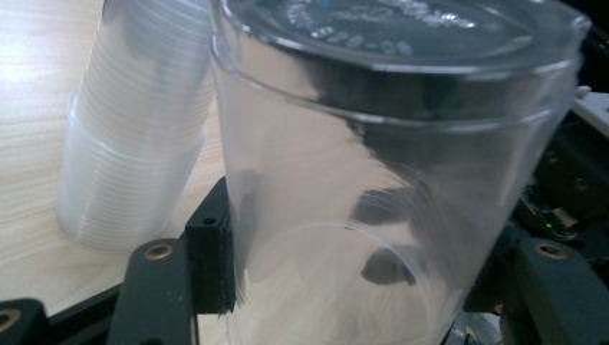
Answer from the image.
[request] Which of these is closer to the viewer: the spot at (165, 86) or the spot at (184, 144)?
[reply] the spot at (165, 86)
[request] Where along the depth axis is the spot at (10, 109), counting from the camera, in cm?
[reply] approximately 23.7 centimeters
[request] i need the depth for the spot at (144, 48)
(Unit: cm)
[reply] approximately 12.9 centimeters
